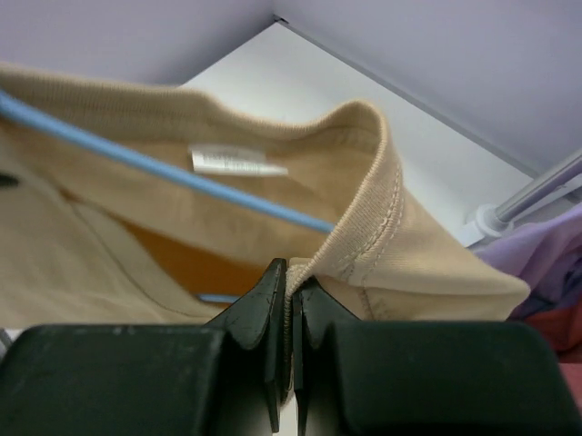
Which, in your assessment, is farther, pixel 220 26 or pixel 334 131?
pixel 220 26

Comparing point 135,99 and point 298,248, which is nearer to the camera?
point 135,99

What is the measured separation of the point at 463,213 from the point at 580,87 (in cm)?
22.3

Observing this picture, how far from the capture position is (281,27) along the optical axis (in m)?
0.75

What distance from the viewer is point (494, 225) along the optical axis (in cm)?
50.8

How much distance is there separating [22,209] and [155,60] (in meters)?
0.58

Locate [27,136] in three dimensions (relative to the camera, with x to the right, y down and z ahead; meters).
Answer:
(-0.085, -0.026, 0.116)

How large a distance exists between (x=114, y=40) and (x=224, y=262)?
54.6 centimetres

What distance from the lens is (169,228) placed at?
14.8 cm

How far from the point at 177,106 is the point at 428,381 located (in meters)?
0.11

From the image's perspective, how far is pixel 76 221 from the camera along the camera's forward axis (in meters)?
0.14

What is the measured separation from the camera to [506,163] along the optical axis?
0.60 meters

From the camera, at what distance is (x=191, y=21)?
636 mm

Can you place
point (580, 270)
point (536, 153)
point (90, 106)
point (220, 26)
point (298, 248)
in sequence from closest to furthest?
point (90, 106) < point (298, 248) < point (580, 270) < point (536, 153) < point (220, 26)

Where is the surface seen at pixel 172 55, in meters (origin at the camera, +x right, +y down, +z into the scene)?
(-0.211, -0.294, 0.650)

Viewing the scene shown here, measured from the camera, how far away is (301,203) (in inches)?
5.53

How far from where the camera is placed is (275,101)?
65.0 centimetres

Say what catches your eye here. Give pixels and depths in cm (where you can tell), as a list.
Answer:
- t-shirt (373, 219): 11.8 cm
- hanger wire (137, 163)
